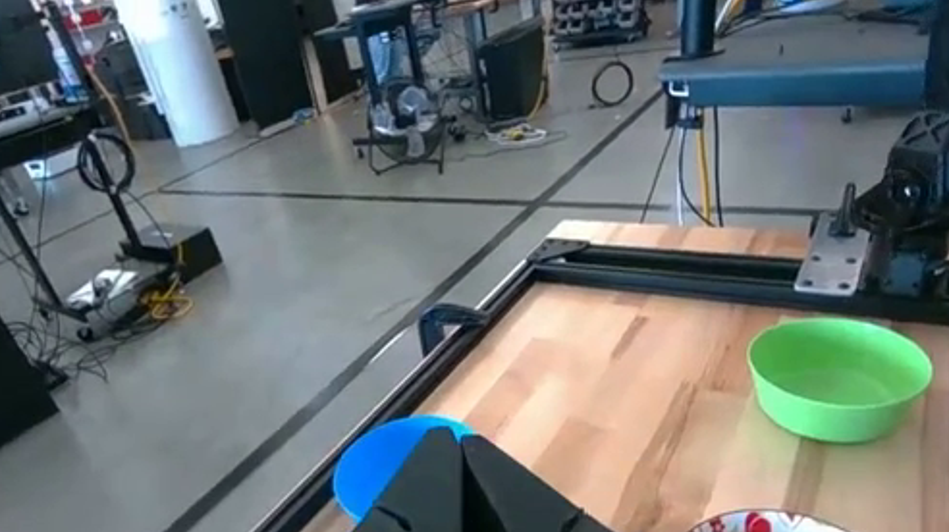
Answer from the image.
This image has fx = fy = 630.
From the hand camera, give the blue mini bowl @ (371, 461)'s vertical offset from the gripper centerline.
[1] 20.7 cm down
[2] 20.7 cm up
[1] 20.7 cm down
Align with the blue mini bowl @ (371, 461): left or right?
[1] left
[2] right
[1] left
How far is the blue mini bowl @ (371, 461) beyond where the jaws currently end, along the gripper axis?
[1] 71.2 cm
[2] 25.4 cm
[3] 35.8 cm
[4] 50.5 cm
[3] 35.8 cm
